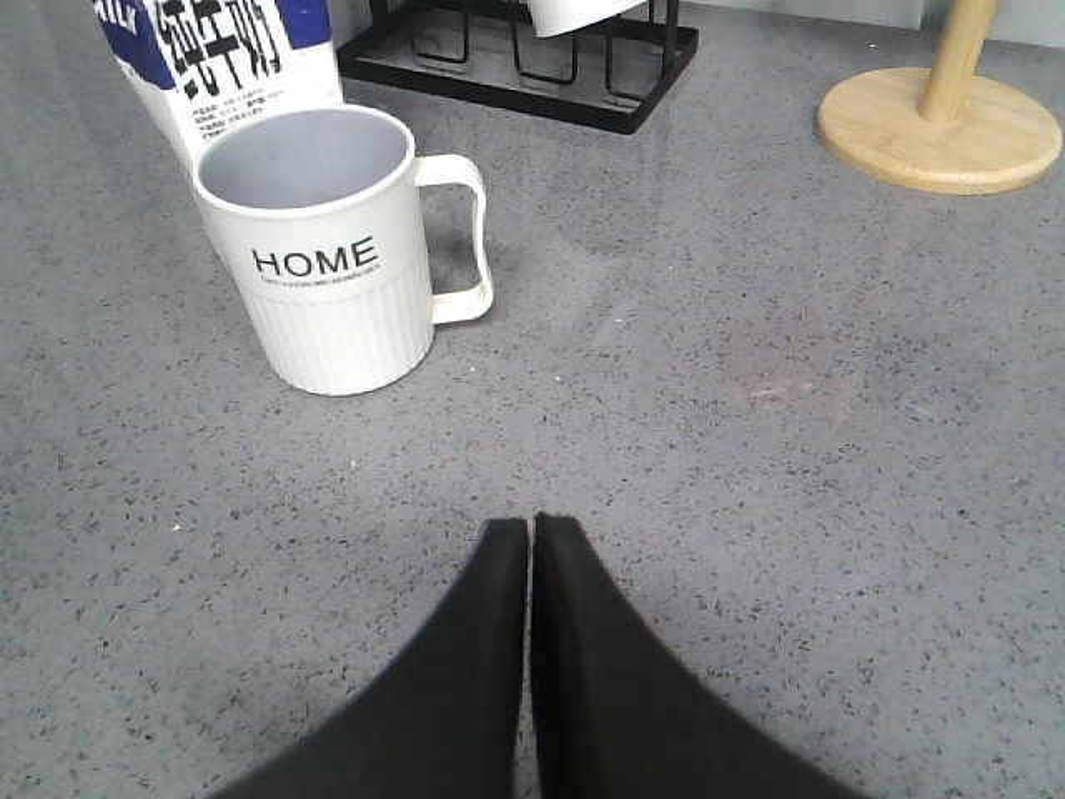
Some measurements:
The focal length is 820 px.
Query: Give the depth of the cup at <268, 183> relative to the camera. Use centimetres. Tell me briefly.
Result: The z-distance from the camera to the cup at <268, 183> is 35 centimetres.
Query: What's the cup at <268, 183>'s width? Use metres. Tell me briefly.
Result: A gripper closing on the cup at <268, 183> needs an opening of about 0.10 metres.
